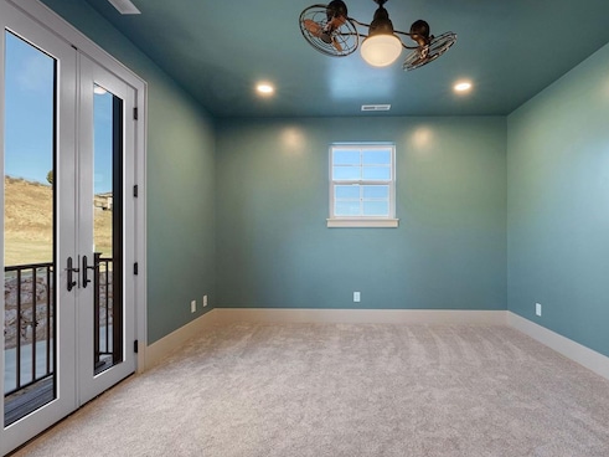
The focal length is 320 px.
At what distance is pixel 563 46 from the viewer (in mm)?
2550

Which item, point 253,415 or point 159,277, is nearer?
point 253,415

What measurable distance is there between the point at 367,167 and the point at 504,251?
7.13 feet

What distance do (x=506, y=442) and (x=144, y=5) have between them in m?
3.64

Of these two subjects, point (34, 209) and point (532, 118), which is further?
point (532, 118)

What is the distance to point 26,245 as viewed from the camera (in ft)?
6.78

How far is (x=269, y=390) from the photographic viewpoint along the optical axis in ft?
8.12

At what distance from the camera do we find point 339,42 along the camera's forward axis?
7.47 feet

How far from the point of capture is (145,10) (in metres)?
2.42

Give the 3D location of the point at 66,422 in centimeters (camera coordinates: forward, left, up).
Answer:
(217, 151, -124)

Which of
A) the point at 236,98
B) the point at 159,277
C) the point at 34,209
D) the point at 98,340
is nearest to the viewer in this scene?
the point at 34,209

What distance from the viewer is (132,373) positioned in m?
2.84

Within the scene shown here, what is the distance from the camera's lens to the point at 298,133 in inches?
176

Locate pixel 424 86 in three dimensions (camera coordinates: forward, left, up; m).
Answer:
(3.36, -1.30, 1.52)

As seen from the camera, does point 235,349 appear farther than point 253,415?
Yes

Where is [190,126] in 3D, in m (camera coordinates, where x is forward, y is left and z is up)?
(3.90, 1.31, 1.19)

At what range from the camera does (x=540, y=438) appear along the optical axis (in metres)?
1.74

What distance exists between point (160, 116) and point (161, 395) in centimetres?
251

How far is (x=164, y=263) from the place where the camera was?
333 cm

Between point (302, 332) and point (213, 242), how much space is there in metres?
1.72

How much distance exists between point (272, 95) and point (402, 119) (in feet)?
5.88

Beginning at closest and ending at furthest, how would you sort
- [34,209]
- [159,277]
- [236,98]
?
1. [34,209]
2. [159,277]
3. [236,98]

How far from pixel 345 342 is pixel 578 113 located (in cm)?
325
